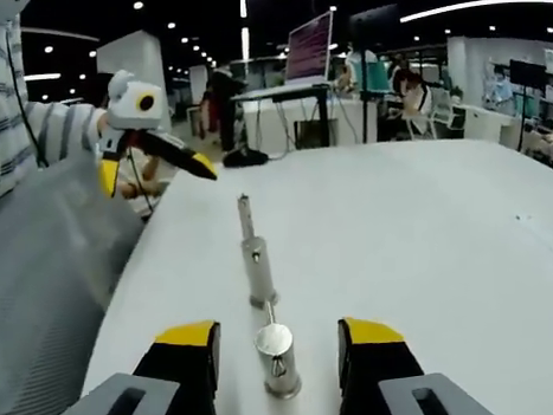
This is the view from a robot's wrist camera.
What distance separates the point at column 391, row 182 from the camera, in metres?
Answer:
0.426 metres
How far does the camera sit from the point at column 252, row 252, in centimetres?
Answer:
18.3 centimetres
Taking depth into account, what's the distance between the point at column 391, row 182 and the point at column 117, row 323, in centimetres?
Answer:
46.5 centimetres
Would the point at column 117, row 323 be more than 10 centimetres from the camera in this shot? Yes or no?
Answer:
yes
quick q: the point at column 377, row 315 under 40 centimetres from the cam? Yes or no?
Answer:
yes
